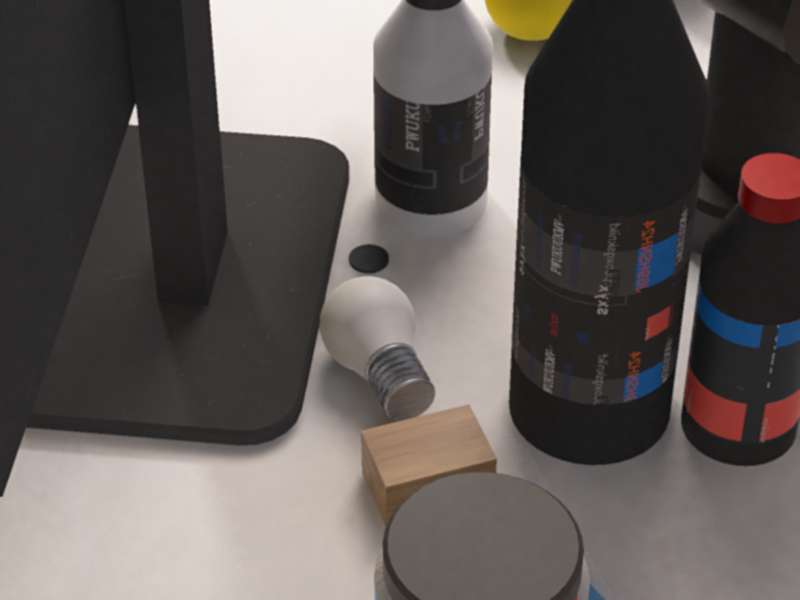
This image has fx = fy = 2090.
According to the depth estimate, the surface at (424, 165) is 1038 millimetres from the camera.
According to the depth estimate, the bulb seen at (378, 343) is 962 millimetres from the camera.
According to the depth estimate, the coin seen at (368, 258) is 1055 millimetres from the camera.
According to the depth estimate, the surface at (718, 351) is 914 millimetres from the camera.
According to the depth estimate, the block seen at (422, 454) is 922 millimetres from the camera.
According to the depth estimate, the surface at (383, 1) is 1223 millimetres from the camera.
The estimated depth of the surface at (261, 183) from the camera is 1086 millimetres.
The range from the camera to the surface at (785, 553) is 917 millimetres.
